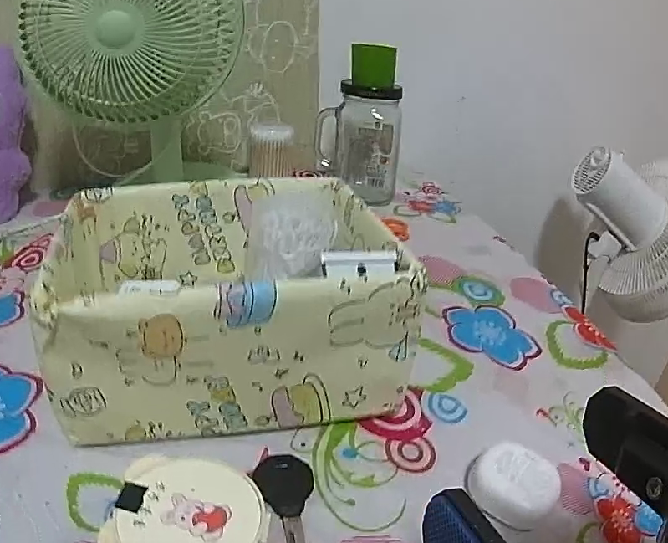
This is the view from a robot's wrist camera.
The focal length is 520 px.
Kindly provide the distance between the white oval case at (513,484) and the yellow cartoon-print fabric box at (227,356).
16.3 centimetres

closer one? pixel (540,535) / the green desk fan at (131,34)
pixel (540,535)

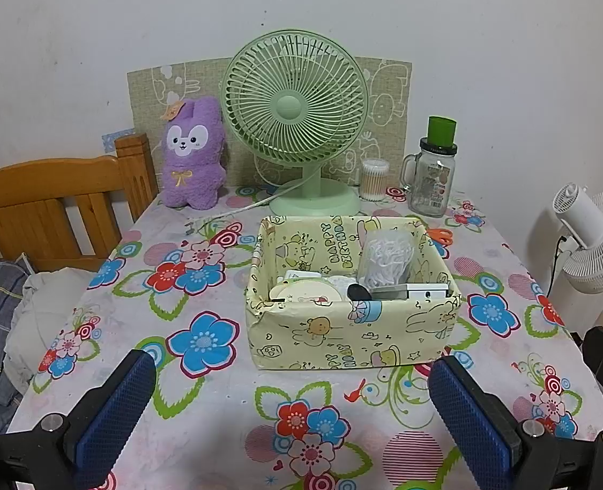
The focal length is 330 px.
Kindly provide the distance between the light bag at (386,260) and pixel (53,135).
81.2 centimetres

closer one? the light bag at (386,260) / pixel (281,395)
pixel (281,395)

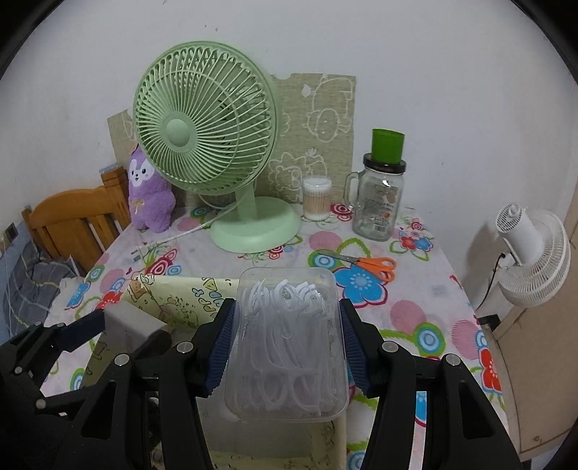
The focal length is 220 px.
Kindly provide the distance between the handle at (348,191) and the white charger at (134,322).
44.4 centimetres

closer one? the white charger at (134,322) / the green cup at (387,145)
the white charger

